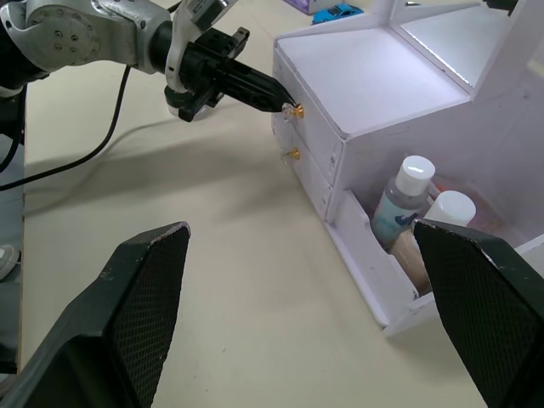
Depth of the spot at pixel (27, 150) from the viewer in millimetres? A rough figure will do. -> 399
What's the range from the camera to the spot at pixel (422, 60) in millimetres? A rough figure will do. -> 318
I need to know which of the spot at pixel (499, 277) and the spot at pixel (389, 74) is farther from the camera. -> spot at pixel (389, 74)
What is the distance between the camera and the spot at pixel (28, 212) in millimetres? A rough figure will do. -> 346
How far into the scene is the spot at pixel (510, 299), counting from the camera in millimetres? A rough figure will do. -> 63
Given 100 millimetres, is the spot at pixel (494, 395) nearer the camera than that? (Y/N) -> Y.
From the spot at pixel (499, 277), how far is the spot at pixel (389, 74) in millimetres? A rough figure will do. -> 274
